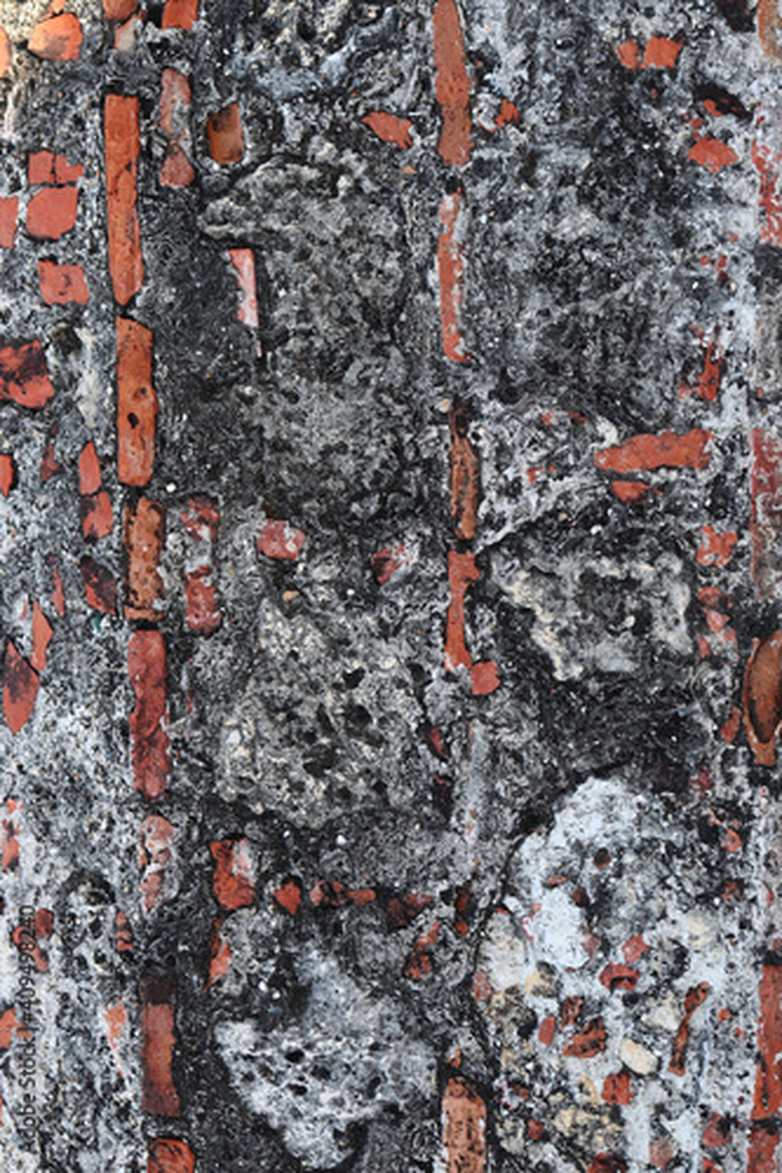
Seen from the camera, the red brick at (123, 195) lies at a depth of 7 feet.
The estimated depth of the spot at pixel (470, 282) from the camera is 6 feet.
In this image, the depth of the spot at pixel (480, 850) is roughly 7 feet.
